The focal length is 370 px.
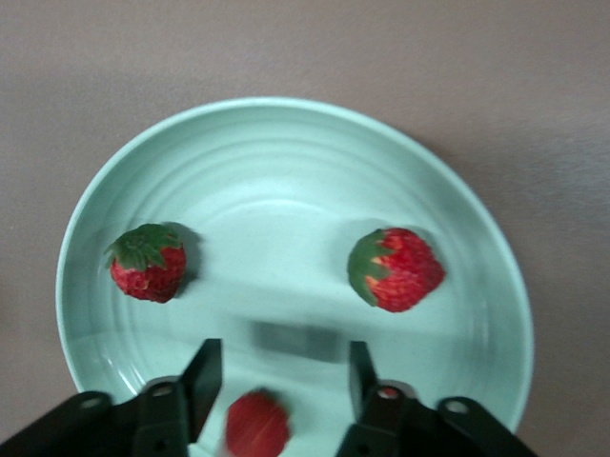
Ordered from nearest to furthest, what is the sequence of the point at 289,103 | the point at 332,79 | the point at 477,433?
the point at 477,433 < the point at 289,103 < the point at 332,79

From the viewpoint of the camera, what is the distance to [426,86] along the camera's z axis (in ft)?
0.467

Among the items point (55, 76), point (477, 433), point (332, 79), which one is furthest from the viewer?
point (55, 76)

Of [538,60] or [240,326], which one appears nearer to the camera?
[538,60]

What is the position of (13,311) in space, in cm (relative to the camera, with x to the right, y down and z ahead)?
(-16.5, 4.4, 20.5)

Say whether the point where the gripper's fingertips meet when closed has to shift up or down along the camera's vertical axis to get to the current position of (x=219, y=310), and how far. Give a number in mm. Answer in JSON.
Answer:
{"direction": "up", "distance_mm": 25}

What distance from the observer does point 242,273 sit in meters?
0.169

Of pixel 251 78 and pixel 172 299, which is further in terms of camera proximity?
pixel 172 299

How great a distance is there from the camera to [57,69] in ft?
0.549

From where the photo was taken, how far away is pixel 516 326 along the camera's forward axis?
134 mm

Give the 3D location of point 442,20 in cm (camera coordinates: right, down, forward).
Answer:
(5.0, -7.9, 13.6)

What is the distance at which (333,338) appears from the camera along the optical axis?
0.168m

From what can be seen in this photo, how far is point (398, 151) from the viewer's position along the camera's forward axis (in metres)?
0.129

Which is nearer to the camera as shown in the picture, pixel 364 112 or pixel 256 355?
pixel 364 112

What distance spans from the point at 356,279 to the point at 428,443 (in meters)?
0.057

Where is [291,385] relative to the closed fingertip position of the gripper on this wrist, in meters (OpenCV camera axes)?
(0.002, 0.011, 0.013)

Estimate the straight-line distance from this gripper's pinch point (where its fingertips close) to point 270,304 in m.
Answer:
0.031

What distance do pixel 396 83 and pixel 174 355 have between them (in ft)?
0.529

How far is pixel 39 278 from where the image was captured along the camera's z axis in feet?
0.645

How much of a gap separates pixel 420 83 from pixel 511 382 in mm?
120

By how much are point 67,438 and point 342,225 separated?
4.42 inches

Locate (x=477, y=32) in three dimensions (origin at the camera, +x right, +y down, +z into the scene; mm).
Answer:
(63, -74, 135)

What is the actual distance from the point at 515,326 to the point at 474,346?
0.069 ft

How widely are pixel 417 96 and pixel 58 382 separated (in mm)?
243

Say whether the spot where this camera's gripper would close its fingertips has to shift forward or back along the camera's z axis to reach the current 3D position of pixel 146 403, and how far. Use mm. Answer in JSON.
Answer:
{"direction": "back", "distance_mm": 56}

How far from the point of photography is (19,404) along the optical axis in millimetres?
221

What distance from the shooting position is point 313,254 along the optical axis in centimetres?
16.1
